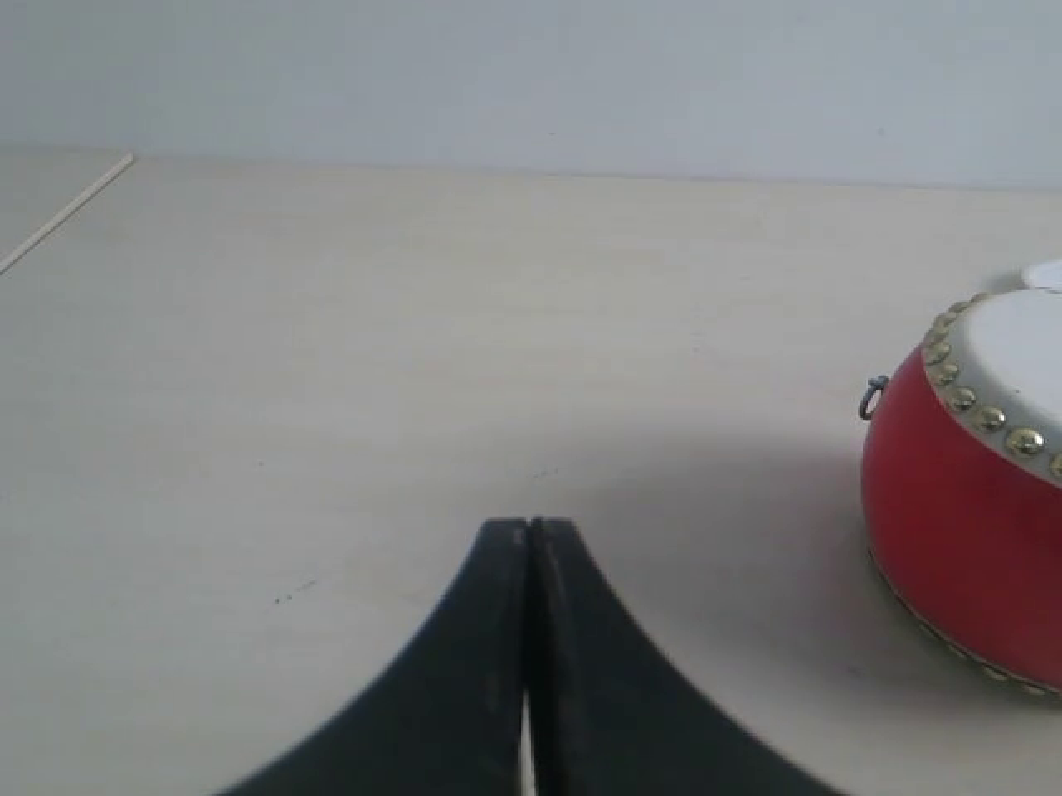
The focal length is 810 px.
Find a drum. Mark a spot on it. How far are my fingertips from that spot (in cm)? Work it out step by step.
Where the fingertips would meet: at (538, 578), depth ≈ 12.0 cm
Drum: at (964, 438), depth ≈ 26.7 cm
Forward = object depth - fingertip depth = 26.7 - 12.0 = 14.7 cm
Right of the fingertips ≈ 14.0 cm
Down from the fingertips ≈ -0.7 cm
Distance = √(forward² + right² + down²) = √(14.7² + 14.0² + (-0.7)²) = 20.3 cm
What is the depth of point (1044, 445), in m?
0.25
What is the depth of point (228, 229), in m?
0.58
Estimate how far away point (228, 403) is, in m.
0.42
